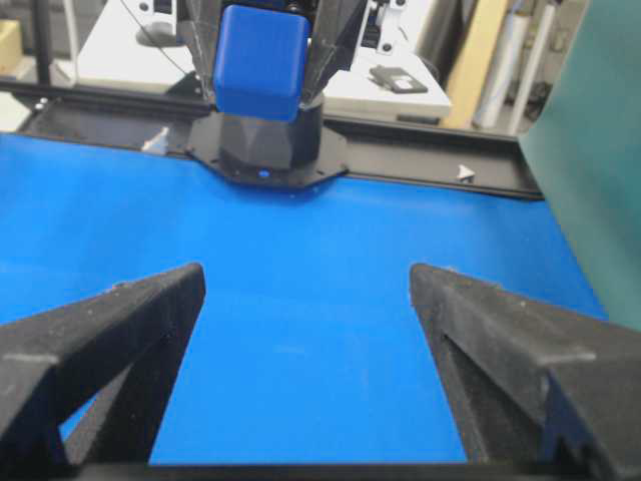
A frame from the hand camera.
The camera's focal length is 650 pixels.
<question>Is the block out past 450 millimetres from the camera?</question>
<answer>No.</answer>
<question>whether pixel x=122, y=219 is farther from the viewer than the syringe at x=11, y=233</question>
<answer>I can't tell, because I don't see any syringe.</answer>
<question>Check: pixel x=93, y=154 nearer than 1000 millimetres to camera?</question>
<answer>Yes.</answer>
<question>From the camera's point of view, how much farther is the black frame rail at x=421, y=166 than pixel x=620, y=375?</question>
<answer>The distance from the camera to the black frame rail at x=421, y=166 exceeds that to pixel x=620, y=375 by 789 millimetres.</answer>
